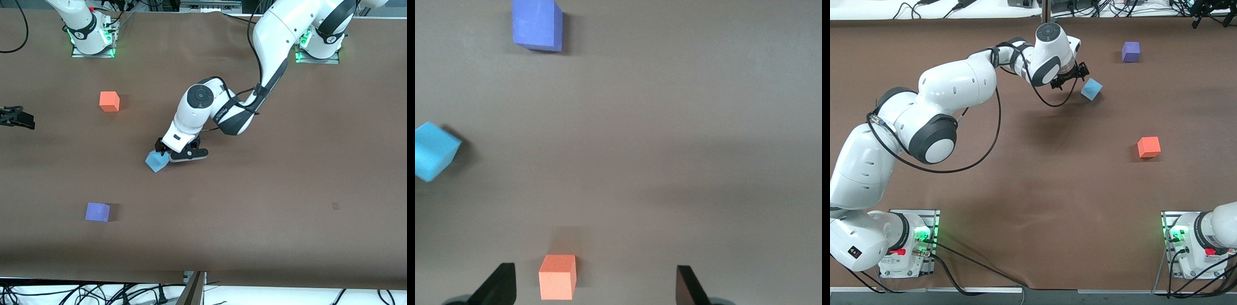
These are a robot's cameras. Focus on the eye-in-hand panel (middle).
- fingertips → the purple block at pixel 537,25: 14.3 in.
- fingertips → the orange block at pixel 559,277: 15.3 in.
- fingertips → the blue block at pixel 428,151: 15.7 in.
